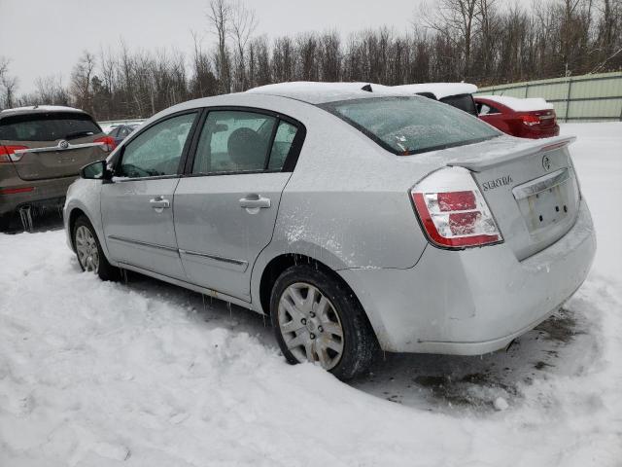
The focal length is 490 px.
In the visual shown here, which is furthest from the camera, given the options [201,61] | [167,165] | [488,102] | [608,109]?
[201,61]

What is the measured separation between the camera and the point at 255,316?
3.74m

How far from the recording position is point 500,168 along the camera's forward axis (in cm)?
227

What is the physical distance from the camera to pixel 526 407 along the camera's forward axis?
2385 mm

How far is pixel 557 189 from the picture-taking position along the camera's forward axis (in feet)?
8.55

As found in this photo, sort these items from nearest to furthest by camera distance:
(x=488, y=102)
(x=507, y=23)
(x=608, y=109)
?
(x=488, y=102), (x=608, y=109), (x=507, y=23)

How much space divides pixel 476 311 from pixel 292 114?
1.51 meters

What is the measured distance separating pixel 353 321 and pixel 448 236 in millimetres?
672

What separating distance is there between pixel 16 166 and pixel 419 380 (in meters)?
6.23

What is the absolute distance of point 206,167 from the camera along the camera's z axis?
128 inches

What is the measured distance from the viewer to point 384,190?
7.36 feet

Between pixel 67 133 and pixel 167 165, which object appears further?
pixel 67 133

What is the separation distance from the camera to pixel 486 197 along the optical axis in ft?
7.10

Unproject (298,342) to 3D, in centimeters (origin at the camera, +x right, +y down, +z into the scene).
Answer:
(-7, 63, 280)

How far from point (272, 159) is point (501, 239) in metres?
1.35

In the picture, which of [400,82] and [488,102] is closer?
[488,102]

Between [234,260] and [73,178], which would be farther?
[73,178]

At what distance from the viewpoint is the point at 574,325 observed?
3.16 m

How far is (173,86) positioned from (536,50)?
32.5 m

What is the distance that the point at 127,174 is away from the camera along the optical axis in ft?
13.2

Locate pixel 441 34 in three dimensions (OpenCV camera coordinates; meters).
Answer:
(10.29, -15.64, 38.41)

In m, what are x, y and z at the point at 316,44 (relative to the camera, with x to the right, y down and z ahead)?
(0.46, -16.27, 42.00)

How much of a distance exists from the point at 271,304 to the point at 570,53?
3493 cm
